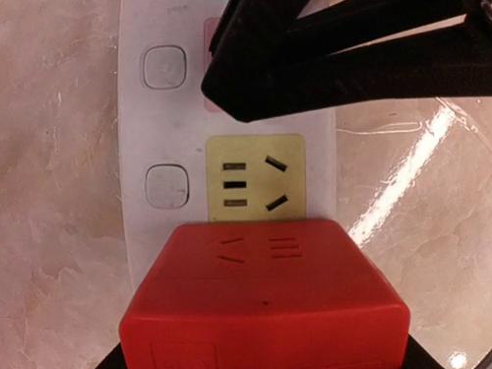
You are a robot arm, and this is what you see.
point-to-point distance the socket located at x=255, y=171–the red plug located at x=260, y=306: 2 inches
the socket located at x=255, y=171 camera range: 5 inches
